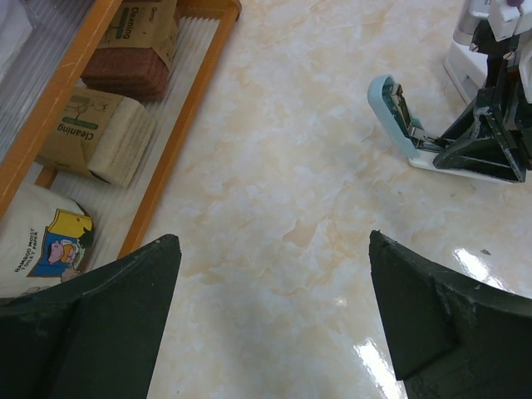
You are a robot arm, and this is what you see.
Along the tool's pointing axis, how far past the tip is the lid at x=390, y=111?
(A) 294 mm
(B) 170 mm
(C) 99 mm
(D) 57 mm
(B)
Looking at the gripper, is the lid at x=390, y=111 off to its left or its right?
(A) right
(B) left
(A)
